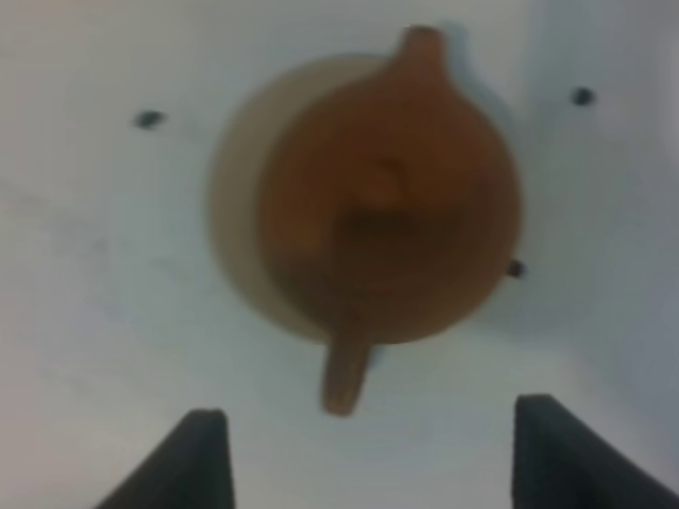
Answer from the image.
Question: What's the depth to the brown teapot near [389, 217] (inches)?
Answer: 8.1 in.

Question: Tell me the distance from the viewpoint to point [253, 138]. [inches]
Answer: 10.8 in.

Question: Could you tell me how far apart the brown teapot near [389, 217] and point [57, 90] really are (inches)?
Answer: 5.8 in.

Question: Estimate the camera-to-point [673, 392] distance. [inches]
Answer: 11.0 in.

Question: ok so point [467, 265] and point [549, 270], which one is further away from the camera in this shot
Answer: Point [549, 270].

